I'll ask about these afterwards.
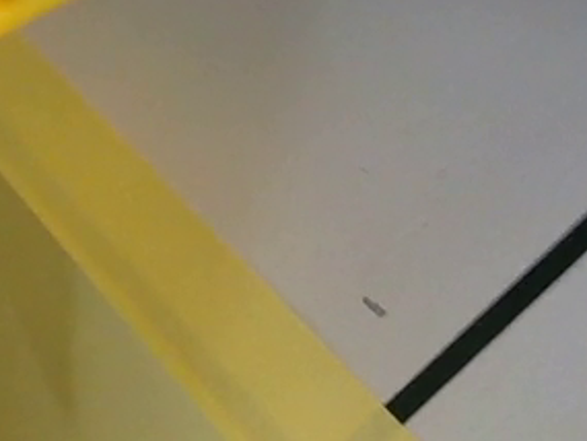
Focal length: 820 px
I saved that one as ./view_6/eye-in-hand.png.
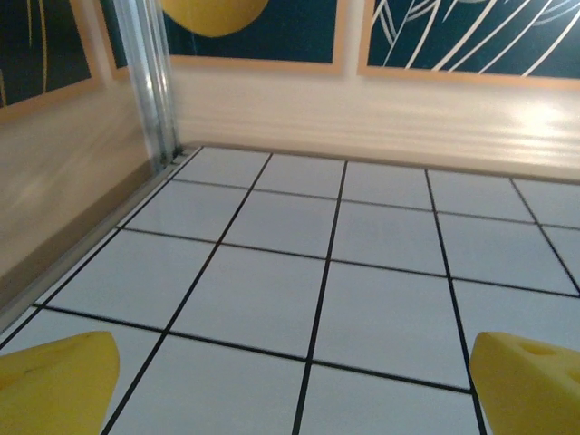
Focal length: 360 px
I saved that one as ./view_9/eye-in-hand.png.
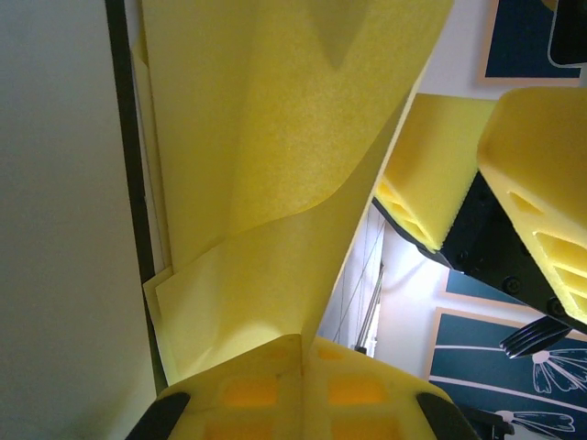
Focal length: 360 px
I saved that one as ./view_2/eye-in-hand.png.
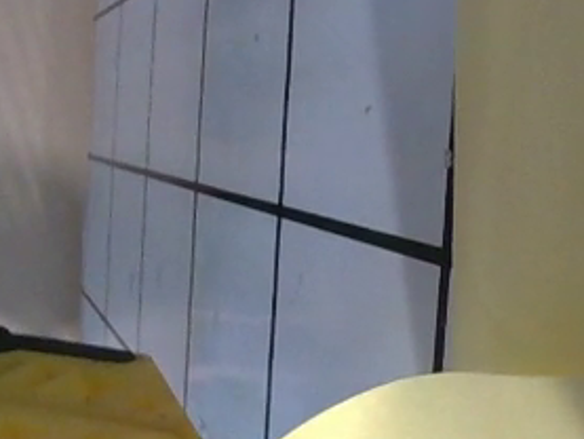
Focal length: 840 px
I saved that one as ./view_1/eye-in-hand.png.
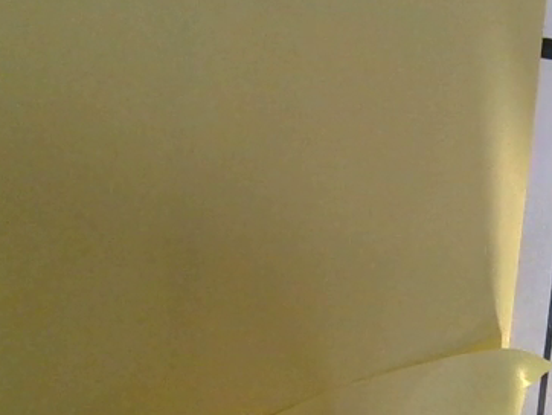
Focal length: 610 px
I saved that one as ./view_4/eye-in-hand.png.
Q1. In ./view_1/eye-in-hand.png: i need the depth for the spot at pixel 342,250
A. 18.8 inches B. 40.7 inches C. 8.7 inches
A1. C. 8.7 inches

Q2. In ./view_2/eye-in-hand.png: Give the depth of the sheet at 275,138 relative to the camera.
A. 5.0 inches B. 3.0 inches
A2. B. 3.0 inches

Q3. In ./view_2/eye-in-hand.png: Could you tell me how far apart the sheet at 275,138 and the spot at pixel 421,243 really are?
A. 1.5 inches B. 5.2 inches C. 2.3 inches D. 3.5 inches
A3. D. 3.5 inches

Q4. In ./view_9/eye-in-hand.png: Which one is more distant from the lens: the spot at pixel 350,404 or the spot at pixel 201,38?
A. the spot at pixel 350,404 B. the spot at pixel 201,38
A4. B. the spot at pixel 201,38

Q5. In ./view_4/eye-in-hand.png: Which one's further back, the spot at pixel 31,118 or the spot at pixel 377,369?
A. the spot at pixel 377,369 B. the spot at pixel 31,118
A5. A. the spot at pixel 377,369

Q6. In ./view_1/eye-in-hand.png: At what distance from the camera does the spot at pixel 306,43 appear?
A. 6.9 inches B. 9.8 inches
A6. B. 9.8 inches

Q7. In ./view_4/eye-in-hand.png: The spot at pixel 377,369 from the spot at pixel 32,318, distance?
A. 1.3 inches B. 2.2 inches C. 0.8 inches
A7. B. 2.2 inches

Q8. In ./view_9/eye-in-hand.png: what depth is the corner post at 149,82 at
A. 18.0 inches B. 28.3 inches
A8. A. 18.0 inches

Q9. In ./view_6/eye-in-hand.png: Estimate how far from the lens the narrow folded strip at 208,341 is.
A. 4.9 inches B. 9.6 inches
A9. A. 4.9 inches

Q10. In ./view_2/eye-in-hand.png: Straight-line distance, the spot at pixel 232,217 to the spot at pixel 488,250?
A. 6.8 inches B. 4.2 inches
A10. B. 4.2 inches

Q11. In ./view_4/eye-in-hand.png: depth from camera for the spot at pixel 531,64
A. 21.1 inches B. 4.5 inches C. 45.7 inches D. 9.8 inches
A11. B. 4.5 inches

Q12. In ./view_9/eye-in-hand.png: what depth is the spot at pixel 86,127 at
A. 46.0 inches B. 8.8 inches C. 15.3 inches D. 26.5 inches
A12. C. 15.3 inches

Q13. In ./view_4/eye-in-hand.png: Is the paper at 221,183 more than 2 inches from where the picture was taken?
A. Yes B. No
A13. A. Yes

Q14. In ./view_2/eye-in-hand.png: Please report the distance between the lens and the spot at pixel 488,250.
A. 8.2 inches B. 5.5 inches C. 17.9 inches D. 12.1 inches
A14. B. 5.5 inches

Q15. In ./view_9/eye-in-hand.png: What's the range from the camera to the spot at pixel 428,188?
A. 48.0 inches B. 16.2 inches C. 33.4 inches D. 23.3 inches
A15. B. 16.2 inches

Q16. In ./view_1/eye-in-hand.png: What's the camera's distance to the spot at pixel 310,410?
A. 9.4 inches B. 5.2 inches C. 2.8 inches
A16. A. 9.4 inches

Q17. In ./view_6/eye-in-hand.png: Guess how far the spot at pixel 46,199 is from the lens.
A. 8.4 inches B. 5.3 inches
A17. B. 5.3 inches

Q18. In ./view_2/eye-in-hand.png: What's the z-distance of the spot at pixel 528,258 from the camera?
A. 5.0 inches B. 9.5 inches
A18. A. 5.0 inches

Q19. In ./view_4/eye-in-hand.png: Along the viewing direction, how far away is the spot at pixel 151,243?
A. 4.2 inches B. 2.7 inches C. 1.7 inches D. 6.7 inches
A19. B. 2.7 inches

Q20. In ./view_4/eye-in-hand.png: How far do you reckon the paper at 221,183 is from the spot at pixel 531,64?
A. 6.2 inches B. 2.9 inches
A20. B. 2.9 inches

